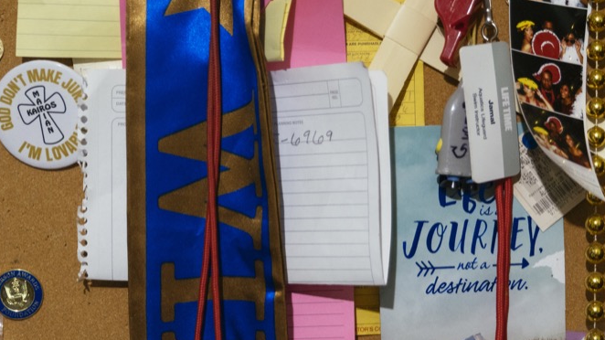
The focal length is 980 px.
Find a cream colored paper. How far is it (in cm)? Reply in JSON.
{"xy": [421, 2], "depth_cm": 56.6}
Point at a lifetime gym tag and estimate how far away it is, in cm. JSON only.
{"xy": [489, 99], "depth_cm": 55.0}
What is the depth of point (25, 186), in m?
0.57
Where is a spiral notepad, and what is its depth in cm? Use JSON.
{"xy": [102, 177], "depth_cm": 56.5}
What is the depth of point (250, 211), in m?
0.55
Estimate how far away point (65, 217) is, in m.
0.58
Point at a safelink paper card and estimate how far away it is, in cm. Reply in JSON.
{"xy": [454, 298], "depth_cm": 57.6}
